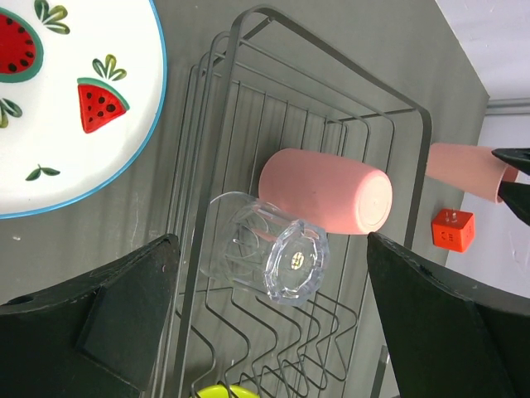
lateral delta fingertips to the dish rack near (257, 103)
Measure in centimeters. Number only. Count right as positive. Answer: -1.5
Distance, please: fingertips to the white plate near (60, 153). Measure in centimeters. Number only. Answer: 16.9
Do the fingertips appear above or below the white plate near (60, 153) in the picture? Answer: below
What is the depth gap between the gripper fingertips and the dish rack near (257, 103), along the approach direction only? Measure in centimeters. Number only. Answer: 20.3
